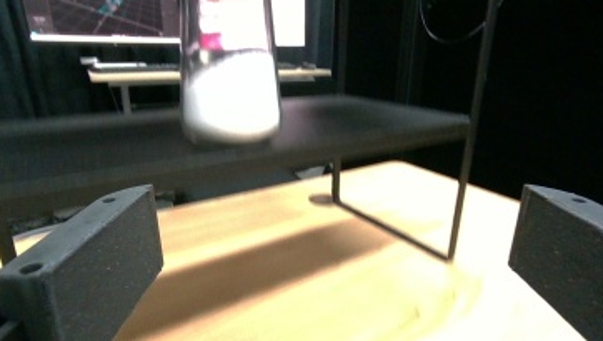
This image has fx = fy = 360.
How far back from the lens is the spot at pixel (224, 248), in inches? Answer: 16.7 inches
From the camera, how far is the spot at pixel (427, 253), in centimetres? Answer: 42.2 centimetres
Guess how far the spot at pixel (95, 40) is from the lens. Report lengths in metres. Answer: 1.578 metres
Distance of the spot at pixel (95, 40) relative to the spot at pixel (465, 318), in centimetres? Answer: 178.2 centimetres
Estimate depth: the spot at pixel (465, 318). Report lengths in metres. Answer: 0.320 metres
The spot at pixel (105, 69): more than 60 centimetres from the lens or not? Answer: yes
